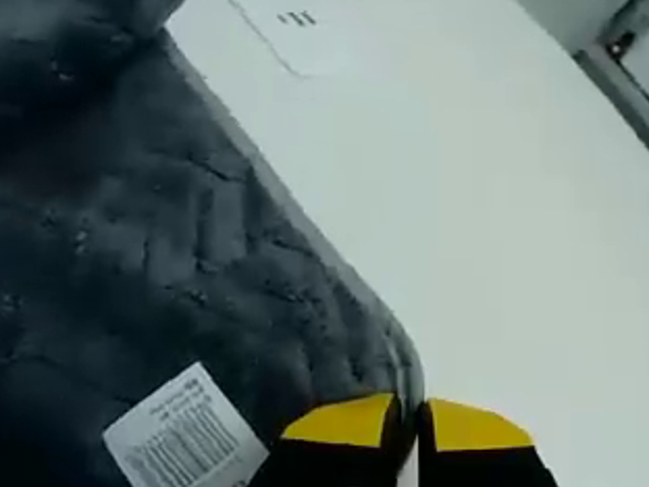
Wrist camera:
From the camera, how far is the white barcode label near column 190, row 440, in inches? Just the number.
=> 3.4
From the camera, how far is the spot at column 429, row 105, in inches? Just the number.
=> 9.5
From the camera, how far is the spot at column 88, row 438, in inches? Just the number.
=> 3.1
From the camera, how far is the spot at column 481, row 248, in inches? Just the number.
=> 7.6
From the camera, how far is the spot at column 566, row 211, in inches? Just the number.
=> 10.4
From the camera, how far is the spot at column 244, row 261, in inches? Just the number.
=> 4.8
